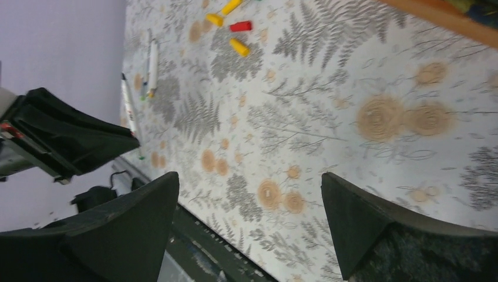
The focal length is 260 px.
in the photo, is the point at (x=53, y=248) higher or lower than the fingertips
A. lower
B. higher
A. lower
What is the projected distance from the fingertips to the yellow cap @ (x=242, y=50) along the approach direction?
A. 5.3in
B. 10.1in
B. 10.1in
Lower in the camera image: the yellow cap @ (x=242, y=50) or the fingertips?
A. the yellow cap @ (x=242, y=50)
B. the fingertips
B. the fingertips
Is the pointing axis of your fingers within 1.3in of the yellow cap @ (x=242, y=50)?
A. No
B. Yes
A. No
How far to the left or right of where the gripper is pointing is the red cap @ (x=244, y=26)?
left by 0.4in
